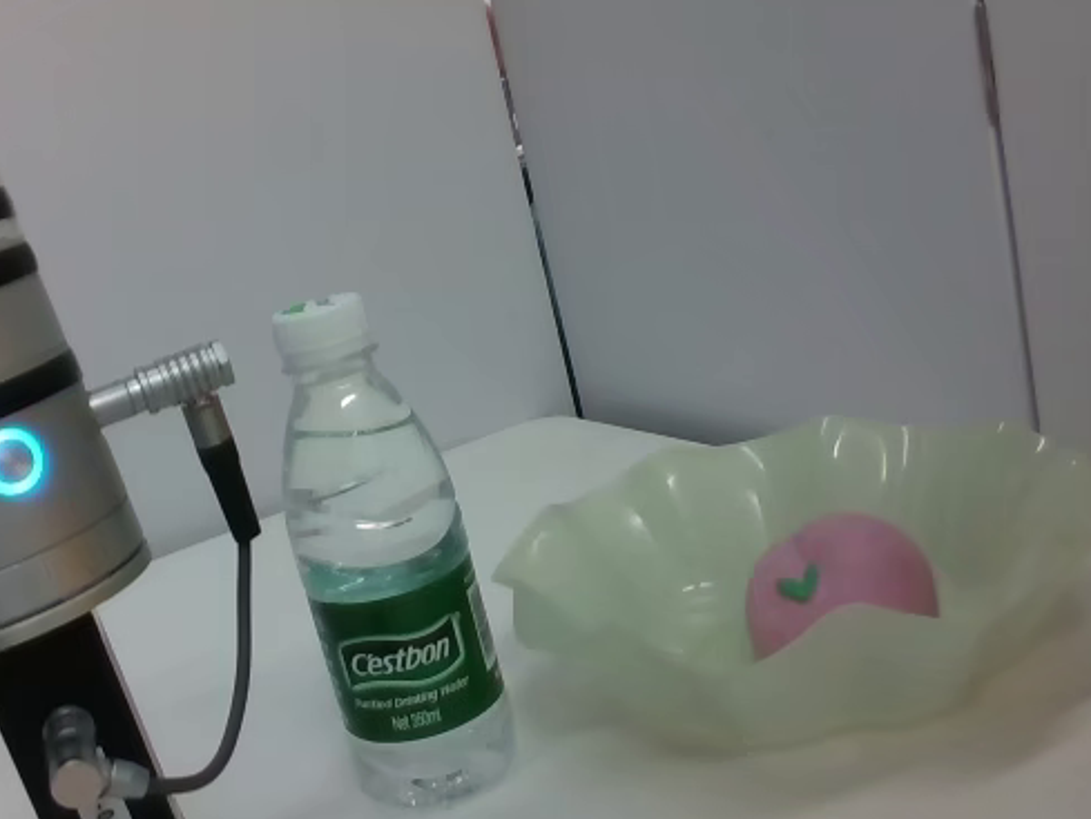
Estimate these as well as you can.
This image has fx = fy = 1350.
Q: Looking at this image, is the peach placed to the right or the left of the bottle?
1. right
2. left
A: 1
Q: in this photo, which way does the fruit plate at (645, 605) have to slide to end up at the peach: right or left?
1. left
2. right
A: 2
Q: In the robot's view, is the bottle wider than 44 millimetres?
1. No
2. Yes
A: 2
